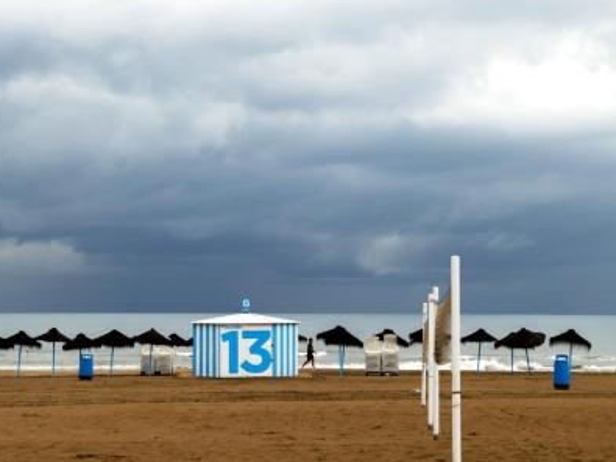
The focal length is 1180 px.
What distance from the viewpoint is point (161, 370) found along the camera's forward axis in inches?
1826

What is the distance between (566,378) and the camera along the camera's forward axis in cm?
3614

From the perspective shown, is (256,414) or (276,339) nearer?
(256,414)

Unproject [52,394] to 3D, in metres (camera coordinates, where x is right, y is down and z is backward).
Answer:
(-7.08, 4.51, -32.39)

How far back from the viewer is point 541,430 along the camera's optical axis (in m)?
20.7

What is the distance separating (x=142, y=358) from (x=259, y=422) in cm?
2547

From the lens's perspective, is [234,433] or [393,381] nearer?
[234,433]

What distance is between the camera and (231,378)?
1653 inches

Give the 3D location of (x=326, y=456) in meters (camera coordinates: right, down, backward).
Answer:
(0.26, 3.16, -16.49)

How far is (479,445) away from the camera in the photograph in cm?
1792

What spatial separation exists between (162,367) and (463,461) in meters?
31.5

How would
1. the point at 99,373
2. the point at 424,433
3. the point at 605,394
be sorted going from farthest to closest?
the point at 99,373 > the point at 605,394 > the point at 424,433

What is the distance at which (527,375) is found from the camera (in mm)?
46738

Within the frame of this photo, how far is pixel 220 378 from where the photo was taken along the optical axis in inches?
1655

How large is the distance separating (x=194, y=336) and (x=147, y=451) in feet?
86.4

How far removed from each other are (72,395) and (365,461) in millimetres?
17162

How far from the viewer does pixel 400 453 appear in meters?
16.9

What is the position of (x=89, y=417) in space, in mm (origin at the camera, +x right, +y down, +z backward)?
(-4343, 3709, -23295)

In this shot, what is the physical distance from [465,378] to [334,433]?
23.8 m

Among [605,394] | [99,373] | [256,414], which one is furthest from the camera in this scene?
[99,373]

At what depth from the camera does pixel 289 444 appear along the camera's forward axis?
59.6 feet

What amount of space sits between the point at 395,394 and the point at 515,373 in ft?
58.3

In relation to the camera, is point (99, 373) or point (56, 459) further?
point (99, 373)
